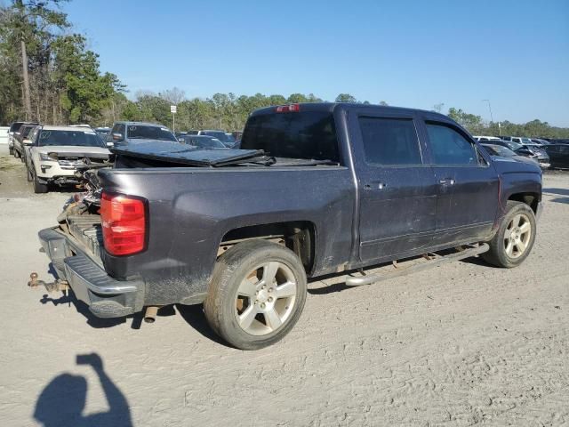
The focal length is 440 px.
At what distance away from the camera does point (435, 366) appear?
10.7ft

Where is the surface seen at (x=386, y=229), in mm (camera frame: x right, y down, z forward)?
(933, 143, 4062)

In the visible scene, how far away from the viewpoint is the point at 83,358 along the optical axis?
325 cm

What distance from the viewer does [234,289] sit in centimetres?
322

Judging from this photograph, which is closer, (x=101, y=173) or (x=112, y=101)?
(x=101, y=173)

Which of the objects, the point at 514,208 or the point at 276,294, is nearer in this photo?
the point at 276,294

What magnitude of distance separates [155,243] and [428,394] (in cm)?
204

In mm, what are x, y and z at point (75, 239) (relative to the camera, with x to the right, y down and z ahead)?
(-1841, 231, 3898)

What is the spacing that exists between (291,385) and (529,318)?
250 cm

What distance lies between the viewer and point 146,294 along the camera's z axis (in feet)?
9.69

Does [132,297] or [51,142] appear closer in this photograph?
[132,297]

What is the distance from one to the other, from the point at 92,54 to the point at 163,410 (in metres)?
42.2

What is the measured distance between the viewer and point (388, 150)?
421 cm

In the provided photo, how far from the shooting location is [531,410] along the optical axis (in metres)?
2.74

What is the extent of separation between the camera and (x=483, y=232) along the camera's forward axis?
5.15 m

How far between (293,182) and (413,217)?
146cm

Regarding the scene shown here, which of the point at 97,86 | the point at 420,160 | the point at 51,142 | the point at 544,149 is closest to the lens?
the point at 420,160

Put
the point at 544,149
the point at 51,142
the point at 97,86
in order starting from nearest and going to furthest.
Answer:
1. the point at 51,142
2. the point at 544,149
3. the point at 97,86

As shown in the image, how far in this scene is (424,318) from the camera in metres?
4.12

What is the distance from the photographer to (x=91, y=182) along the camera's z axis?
4449 mm

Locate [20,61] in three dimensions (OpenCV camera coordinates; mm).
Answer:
(-23363, -13390, 39156)

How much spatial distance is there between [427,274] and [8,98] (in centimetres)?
4900

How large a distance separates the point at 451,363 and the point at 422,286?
5.79ft
